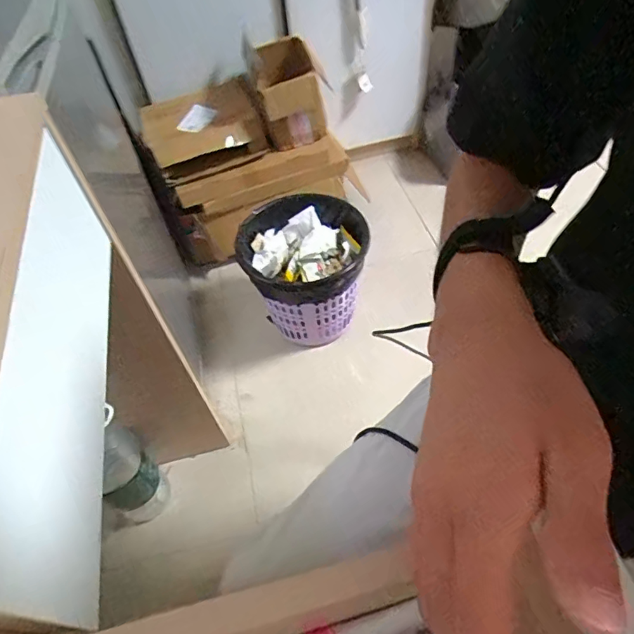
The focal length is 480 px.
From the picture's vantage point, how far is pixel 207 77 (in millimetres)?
1431

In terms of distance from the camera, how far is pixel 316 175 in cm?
131.1

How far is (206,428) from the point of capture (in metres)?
1.007

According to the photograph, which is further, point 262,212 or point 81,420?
point 262,212

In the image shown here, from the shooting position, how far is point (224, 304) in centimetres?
143.2

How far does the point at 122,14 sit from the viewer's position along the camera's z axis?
98.1 centimetres

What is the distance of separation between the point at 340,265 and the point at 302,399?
0.317 meters

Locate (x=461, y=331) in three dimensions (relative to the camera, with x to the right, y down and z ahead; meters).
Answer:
(0.074, 0.008, 0.247)

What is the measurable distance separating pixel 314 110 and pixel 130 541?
1.071 metres

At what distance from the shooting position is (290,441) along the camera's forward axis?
1.043 metres

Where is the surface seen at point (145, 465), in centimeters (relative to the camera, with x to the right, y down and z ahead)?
(-31.5, 27.3, 88.5)

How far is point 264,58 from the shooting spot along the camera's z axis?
45.94 inches

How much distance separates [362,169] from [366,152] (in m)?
0.056

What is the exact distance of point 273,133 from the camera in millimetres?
1204

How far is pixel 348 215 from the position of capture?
44.03 inches

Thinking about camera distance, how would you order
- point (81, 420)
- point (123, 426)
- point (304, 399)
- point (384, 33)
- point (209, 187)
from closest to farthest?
point (81, 420) → point (123, 426) → point (304, 399) → point (209, 187) → point (384, 33)

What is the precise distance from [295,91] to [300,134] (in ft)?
0.360

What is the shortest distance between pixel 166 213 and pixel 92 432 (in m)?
0.950

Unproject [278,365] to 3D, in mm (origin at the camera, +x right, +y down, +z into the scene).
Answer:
(-93, 115, 1143)

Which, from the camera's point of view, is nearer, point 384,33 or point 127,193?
point 127,193

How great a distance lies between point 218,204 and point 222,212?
0.088ft

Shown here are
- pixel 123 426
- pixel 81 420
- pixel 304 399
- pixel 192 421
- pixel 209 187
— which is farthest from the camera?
pixel 209 187

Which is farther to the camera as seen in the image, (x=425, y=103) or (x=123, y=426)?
(x=425, y=103)
